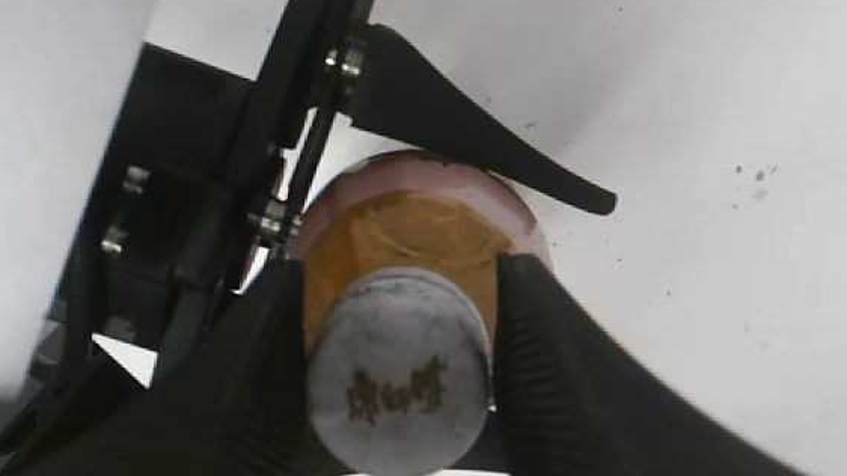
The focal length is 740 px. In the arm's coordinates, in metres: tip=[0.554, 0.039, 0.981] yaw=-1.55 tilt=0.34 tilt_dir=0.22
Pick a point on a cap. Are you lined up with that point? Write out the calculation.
Cap: at (398, 390)
Where the gripper would land: (403, 314)
Error right in the picture ≈ 0.000 m
Error up in the picture ≈ -0.008 m
Picture right, in the arm's axes = (cos(yaw), sin(yaw)) = (cos(-1.55), sin(-1.55)) = (0.021, -1.000)
Picture up, in the arm's axes = (-sin(yaw), cos(yaw)) = (1.000, 0.021)
Move = error right · picture right + error up · picture up = 0.000 · (0.021, -1.000) + (-0.008) · (1.000, 0.021) = (-0.008, 0.000) m
New position = tip + move = (0.554, 0.039) + (-0.008, 0.000) = (0.546, 0.039) m
Length of the move = √((-0.008)² + 0.000²) = 0.008 m
Lined up (within 0.02 m)? 0.008 < 0.02, so yes
